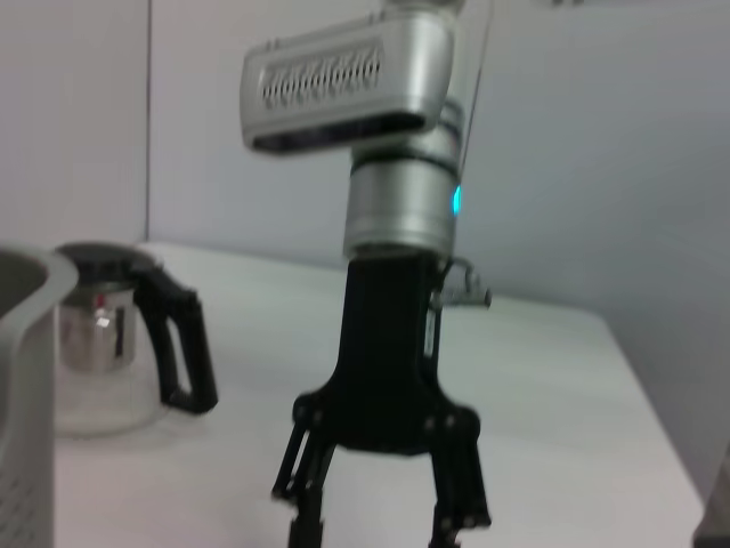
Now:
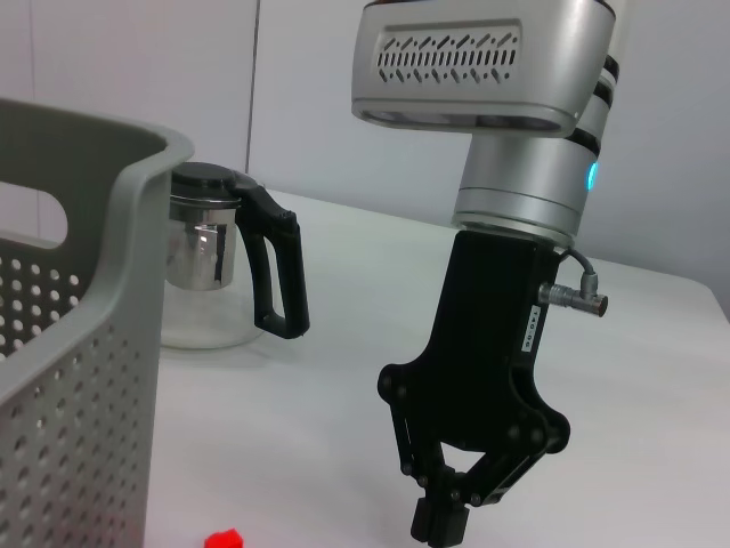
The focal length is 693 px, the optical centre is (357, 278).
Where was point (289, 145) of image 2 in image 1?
[190, 197]
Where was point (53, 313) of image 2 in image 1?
out of view
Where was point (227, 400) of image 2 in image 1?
[135, 488]
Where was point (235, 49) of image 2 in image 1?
[127, 106]
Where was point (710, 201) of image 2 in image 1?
[594, 233]
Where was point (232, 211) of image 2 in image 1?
[130, 292]
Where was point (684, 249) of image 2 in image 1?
[575, 278]
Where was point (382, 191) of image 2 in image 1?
[287, 238]
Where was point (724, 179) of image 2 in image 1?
[605, 212]
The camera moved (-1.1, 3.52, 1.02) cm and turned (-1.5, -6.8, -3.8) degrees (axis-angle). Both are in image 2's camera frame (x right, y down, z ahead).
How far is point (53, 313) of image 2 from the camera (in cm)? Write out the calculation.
In image 1: out of view, so can't triangulate
Depth by eye ≈ 32.5 cm
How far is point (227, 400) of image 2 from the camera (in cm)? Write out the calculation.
In image 1: (135, 488)
Lens distortion: small
Corrected for the turn = (135, 488) rotated by (1.5, 6.8, 3.8) degrees = (212, 450)
Disparity in y = 450 - 400 = 50 px
Pixels from centre = 450 - 278 = 172 px
Depth = (focal length · move down - pixels from centre · move ahead) / disparity = (693 · 3.52 - 172 · 1.02) / 50 = (2439.36 - 175.44) / 50 = 2263.92 / 50 = 45.3 cm
